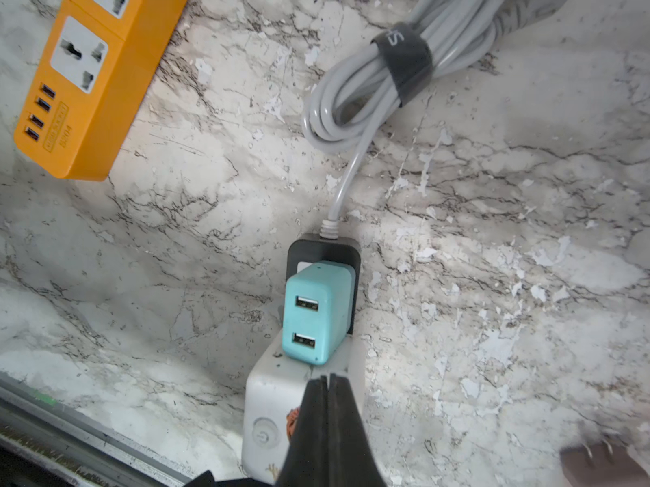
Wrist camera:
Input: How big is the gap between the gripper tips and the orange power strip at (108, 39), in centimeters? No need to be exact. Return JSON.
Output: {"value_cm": 24}
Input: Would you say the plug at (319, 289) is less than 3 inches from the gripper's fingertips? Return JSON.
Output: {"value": true}
